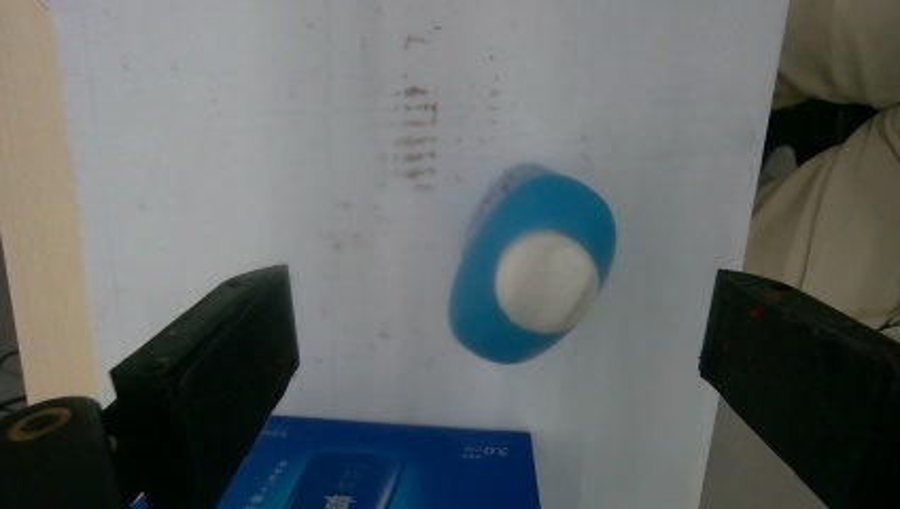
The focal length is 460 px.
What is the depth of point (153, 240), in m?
0.35
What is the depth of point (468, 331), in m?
0.19
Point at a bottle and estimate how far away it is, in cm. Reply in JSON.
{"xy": [531, 264], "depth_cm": 14.5}
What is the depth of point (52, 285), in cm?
36.1
